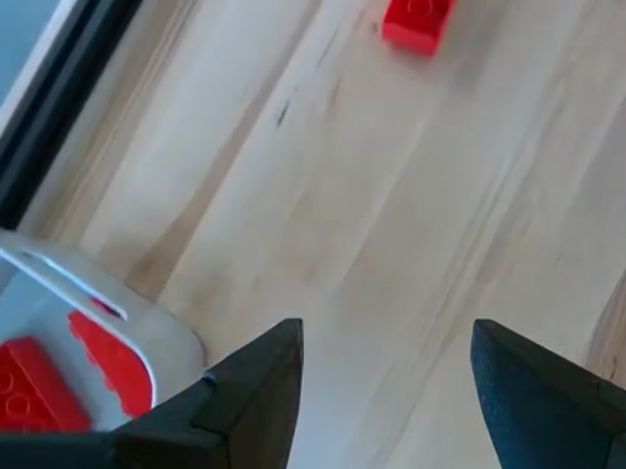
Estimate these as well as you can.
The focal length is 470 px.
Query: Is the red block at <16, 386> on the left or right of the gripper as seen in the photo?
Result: Left.
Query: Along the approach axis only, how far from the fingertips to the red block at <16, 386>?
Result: Approximately 10.9 centimeters.
